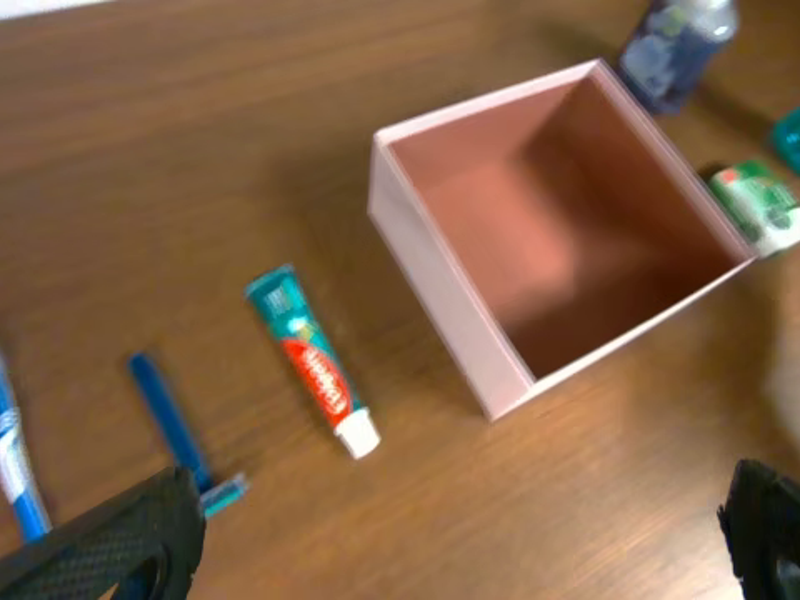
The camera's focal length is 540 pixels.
1. How far forward along the gripper's pointing direction does the toothpaste tube at pixel (x=275, y=294) sit relative to the gripper's fingertips?
around 10.6 in
2. Relative to the TCP, is the toothpaste tube at pixel (x=275, y=294) off to the right? (Y/N)
N
